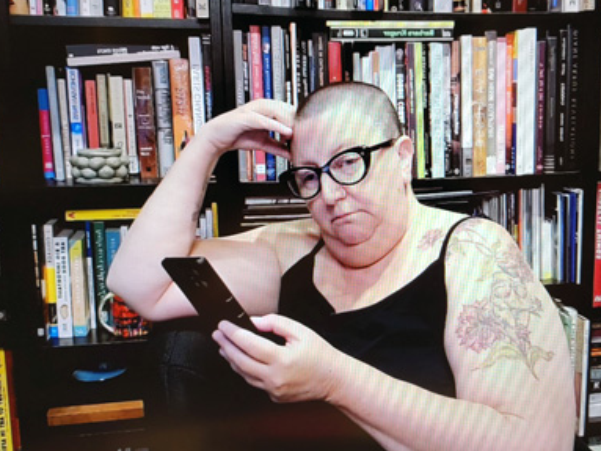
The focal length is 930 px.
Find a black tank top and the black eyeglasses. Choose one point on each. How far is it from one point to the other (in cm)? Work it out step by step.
Black tank top: at (382, 322), depth ≈ 110.3 cm
Black eyeglasses: at (336, 170), depth ≈ 108.7 cm
Difference across the image ≈ 18.8 cm
Depth difference = 110.3 − 108.7 = 1.6 cm
Straight-line distance = √(difference across the image² + depth difference²) = √(18.8² + 1.6²) = 18.9 cm
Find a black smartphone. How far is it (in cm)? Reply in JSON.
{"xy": [209, 293], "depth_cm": 98.9}
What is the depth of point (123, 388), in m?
1.411
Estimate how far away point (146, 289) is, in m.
1.147
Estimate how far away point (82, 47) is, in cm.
132.1
